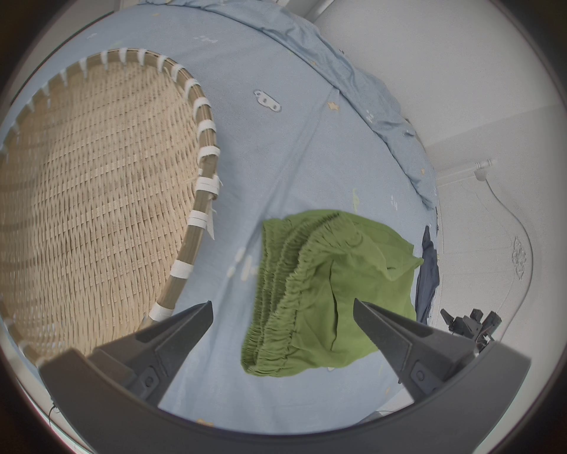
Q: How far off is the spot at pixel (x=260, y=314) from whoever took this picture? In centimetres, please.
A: 14.5 cm.
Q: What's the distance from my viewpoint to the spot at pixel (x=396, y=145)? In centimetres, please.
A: 42.9 cm.
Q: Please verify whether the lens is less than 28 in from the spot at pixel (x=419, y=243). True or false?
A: True.
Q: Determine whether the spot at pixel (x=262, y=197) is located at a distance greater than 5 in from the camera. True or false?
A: True.
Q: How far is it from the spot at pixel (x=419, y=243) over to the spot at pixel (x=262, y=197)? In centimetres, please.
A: 63.3 cm.
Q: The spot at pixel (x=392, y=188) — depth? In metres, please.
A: 0.389 m.
